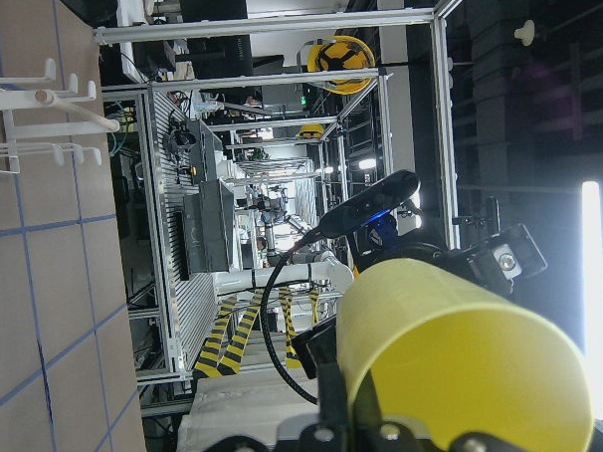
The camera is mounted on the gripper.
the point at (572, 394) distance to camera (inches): 6.3
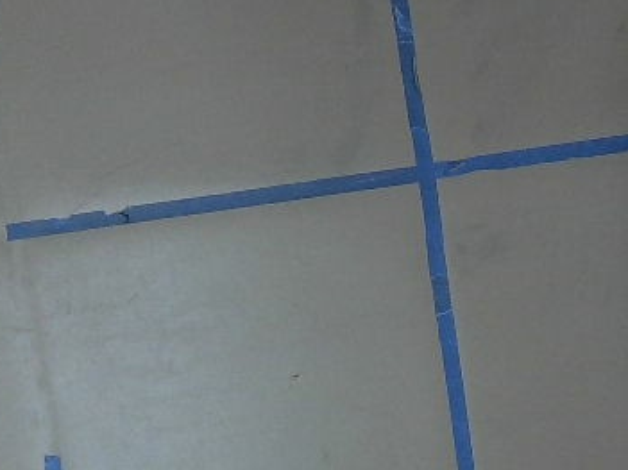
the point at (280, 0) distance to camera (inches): 19.0
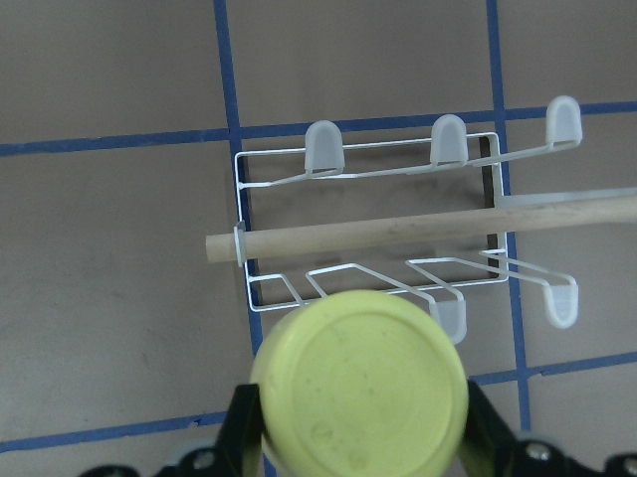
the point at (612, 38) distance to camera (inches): 16.8
